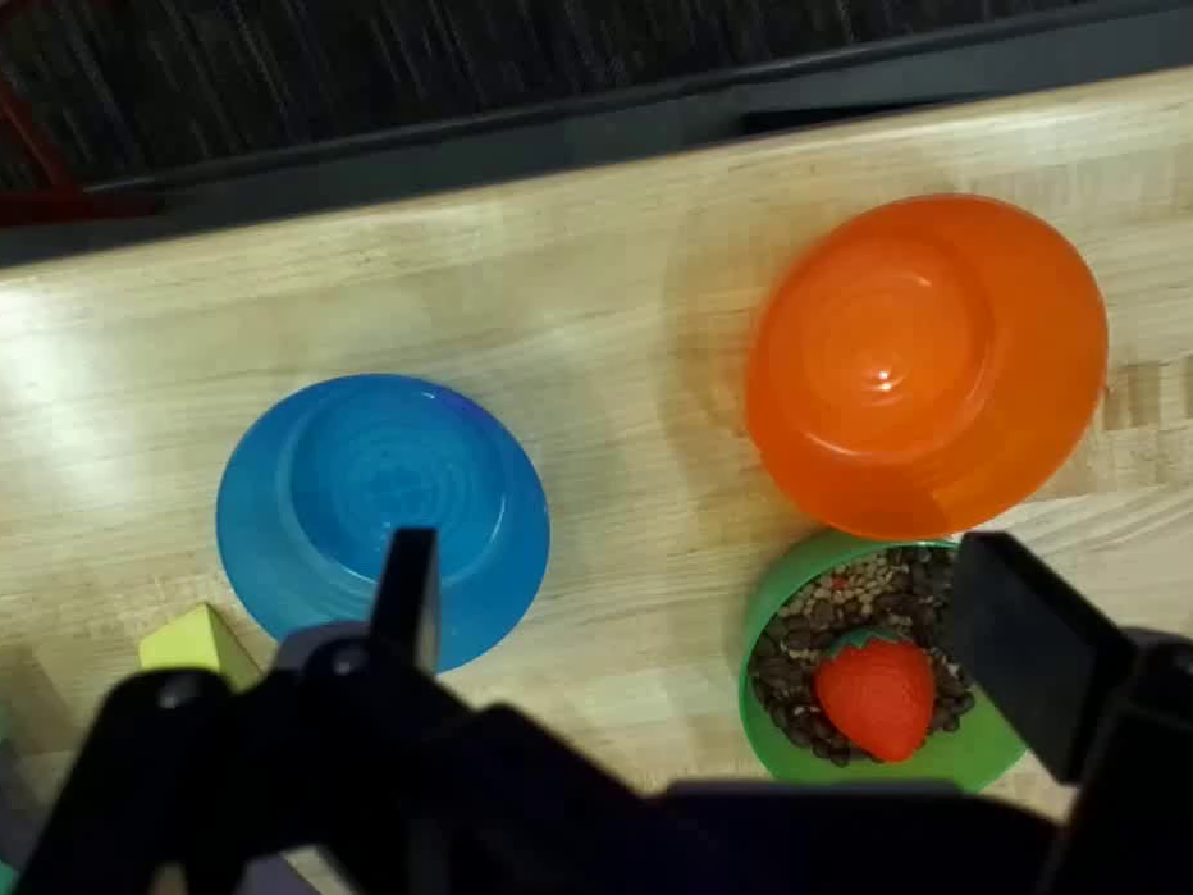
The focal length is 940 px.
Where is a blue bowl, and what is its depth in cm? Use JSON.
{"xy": [375, 479], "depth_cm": 37.4}
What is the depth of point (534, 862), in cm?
7.9
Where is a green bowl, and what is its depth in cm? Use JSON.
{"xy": [785, 744], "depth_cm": 38.4}
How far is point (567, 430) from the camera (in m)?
0.370
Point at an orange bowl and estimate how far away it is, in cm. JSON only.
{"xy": [919, 373], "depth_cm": 36.1}
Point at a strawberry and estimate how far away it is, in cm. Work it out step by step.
Location: (877, 702)
Edges: (874, 639), (874, 758)
Size in the image = 758 − 639 = 119 px
Actual size ≈ 4.5 cm
Depth = focal length × actual size ÷ size in the image = 940 × 4.5 ÷ 119 = 35.5 cm
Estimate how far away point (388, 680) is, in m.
0.110
